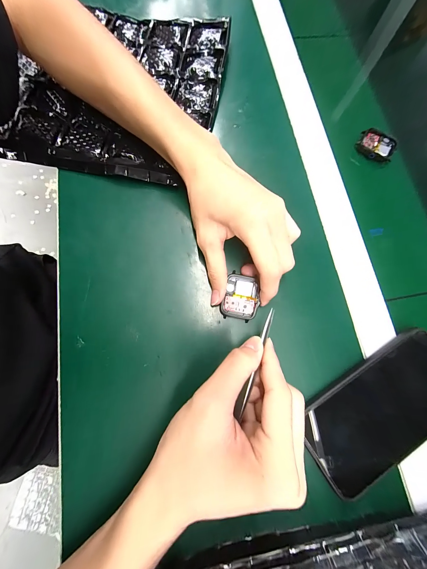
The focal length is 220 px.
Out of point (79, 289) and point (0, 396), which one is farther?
point (0, 396)

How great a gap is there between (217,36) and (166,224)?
28.3cm

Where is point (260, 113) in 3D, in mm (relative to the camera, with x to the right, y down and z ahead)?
(62, -226, 285)

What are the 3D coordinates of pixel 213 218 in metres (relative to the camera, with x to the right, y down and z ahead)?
(0.000, -0.060, 0.196)

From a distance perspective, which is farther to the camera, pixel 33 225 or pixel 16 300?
pixel 33 225

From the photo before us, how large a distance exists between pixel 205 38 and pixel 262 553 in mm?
563

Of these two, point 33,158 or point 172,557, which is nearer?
point 172,557

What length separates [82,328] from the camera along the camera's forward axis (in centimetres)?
21.4

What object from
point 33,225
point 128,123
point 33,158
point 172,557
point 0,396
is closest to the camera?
point 172,557

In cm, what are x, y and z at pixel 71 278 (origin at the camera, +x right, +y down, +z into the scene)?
(-14.7, -0.6, 22.3)

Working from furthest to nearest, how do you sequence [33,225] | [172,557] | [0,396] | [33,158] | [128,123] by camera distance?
[33,225], [0,396], [33,158], [128,123], [172,557]

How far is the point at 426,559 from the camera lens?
150mm

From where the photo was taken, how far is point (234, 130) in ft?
0.92

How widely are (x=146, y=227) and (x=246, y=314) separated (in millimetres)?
144

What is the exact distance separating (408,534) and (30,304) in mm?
476

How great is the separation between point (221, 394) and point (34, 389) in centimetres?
35.2

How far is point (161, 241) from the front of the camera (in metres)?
0.23

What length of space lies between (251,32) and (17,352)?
0.57 metres

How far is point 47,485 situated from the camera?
0.76 m

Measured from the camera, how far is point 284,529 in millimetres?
184

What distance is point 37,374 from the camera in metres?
0.34

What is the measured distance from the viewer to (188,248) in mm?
237

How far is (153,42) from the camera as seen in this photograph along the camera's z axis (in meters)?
0.30
